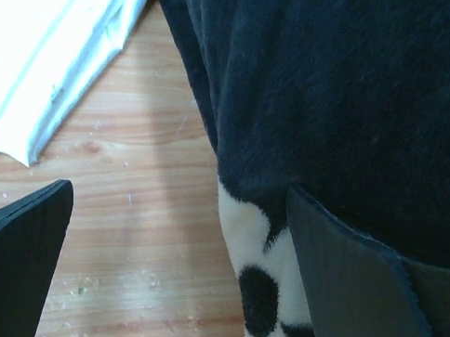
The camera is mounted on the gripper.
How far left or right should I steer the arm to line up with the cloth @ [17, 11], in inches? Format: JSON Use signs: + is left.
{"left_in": 4.8}
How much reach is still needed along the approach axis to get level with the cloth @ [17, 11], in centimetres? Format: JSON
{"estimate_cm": 15.9}
